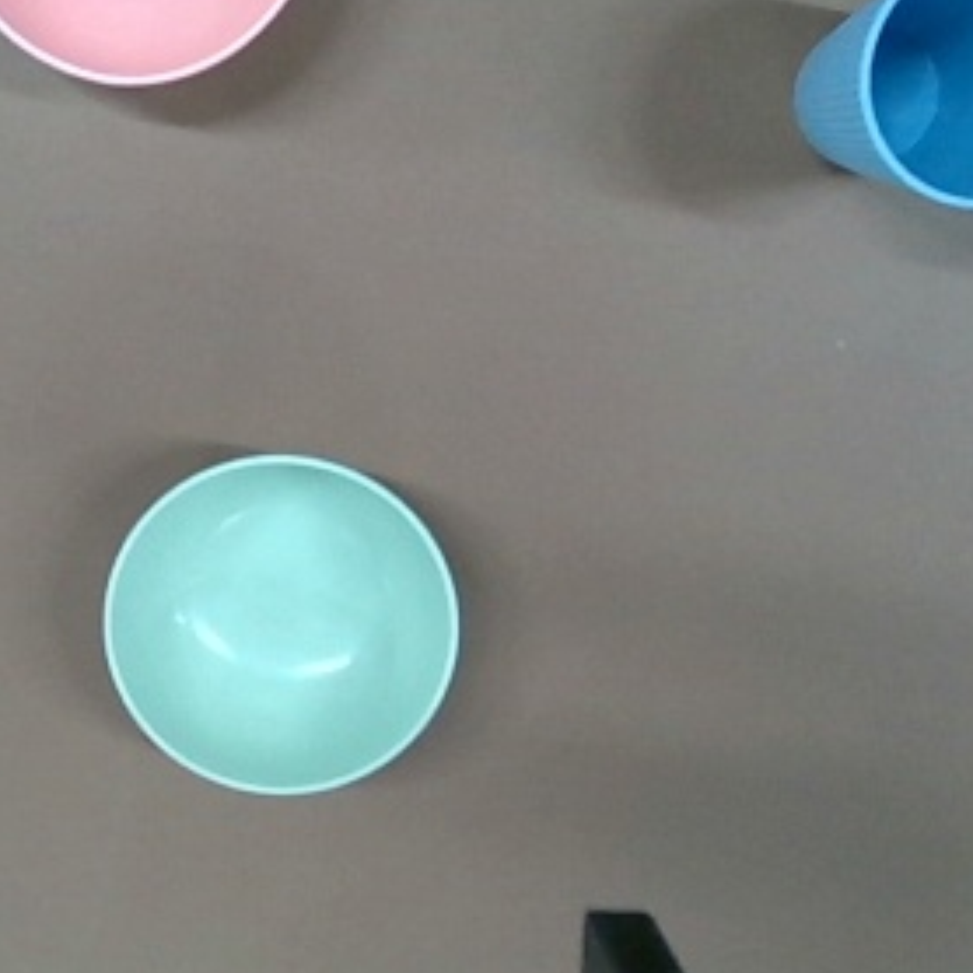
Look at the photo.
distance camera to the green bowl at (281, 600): 56 cm
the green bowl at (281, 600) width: 14 cm
